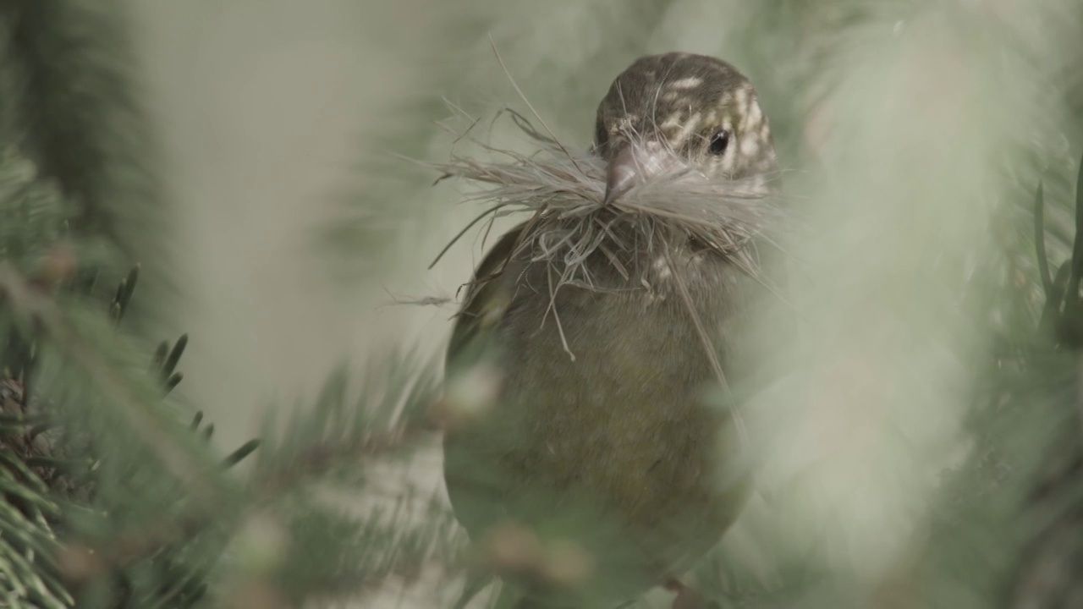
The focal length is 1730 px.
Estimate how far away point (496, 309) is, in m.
0.274
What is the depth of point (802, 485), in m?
0.160
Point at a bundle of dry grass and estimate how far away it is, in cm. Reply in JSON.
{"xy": [611, 223], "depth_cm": 24.4}
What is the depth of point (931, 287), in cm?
16.2
